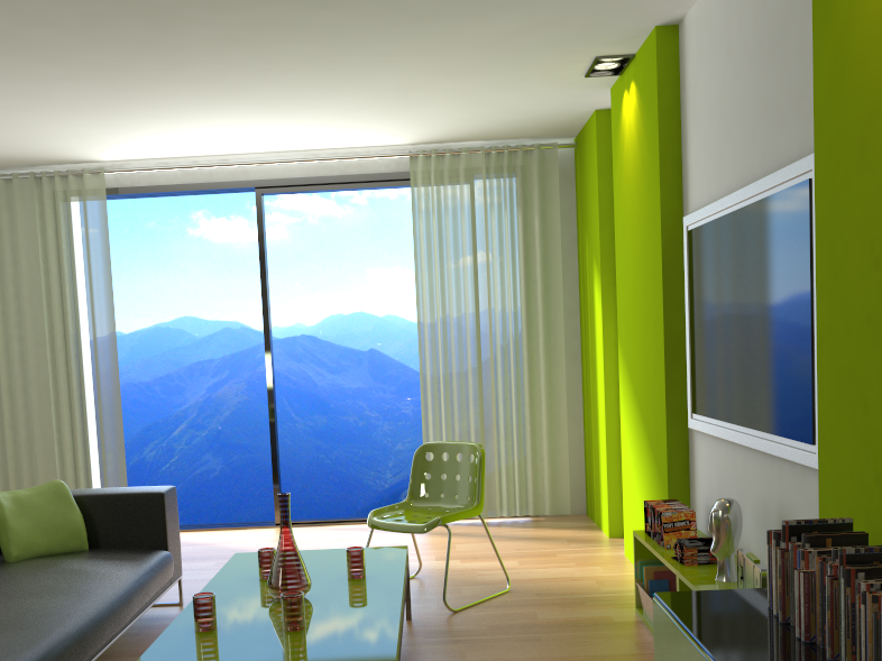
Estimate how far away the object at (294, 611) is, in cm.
333.7
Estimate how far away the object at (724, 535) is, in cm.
356.4
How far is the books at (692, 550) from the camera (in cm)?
389.2
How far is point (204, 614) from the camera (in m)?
3.346
